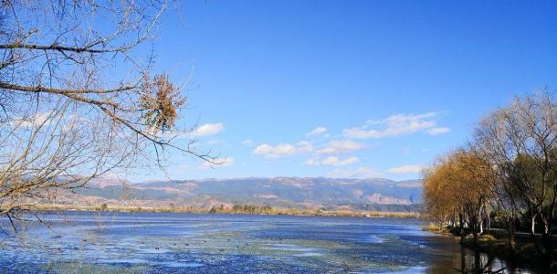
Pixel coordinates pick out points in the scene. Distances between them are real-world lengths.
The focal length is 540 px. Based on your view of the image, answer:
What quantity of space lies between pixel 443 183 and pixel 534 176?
1637 centimetres

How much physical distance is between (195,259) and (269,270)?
7.36 m

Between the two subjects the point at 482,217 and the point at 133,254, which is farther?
the point at 482,217

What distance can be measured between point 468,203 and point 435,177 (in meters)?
12.0

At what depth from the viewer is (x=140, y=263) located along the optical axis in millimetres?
32938

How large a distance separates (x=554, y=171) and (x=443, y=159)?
38.9 m

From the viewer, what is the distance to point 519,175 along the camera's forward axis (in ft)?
115

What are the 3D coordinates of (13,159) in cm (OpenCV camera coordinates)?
(-312, 26, 632)

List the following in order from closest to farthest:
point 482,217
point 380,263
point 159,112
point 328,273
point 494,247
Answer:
point 159,112, point 328,273, point 380,263, point 494,247, point 482,217

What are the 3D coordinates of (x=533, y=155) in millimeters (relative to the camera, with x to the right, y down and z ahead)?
(16903, 1240, 35625)

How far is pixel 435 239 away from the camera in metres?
71.4

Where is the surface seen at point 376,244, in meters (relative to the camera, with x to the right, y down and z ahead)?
(11.26, 12.31, 61.72)

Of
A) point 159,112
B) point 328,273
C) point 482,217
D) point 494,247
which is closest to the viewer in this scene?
point 159,112

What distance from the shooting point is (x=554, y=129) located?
32.8 meters

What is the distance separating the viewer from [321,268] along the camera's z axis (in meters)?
33.3

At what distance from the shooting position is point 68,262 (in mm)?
30531

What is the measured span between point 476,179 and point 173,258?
2559 centimetres

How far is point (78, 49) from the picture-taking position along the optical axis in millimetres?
5473

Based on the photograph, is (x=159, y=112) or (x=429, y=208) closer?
(x=159, y=112)

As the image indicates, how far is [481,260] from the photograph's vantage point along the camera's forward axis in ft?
135

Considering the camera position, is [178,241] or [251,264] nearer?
[251,264]

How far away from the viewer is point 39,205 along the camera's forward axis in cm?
644

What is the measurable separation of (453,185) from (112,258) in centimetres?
3507
